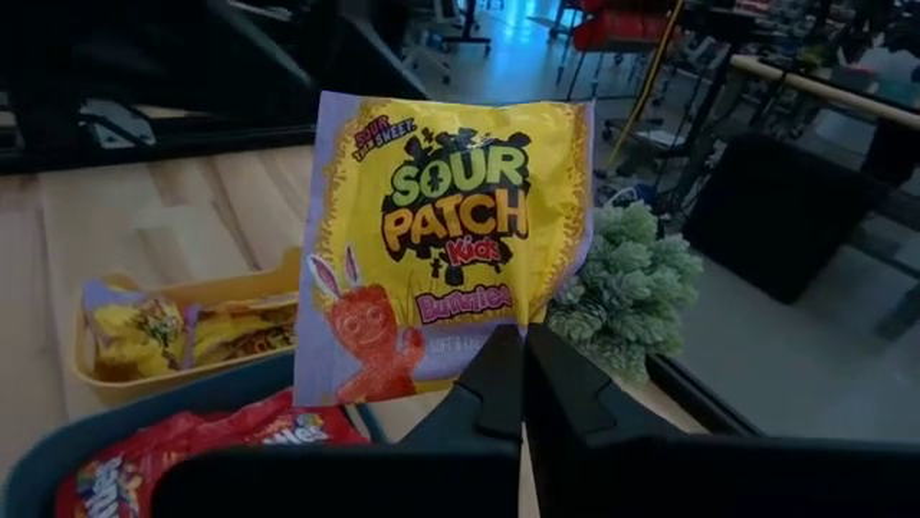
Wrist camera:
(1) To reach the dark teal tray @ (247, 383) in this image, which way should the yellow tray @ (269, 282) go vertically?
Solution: down
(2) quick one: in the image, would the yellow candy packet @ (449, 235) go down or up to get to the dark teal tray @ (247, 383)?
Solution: down
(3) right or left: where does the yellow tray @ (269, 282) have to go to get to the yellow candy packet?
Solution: right
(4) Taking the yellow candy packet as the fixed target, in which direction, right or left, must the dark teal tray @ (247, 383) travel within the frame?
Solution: right
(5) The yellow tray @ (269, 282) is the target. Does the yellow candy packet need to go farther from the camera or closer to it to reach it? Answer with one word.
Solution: farther
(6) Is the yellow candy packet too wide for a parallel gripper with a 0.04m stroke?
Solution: Yes
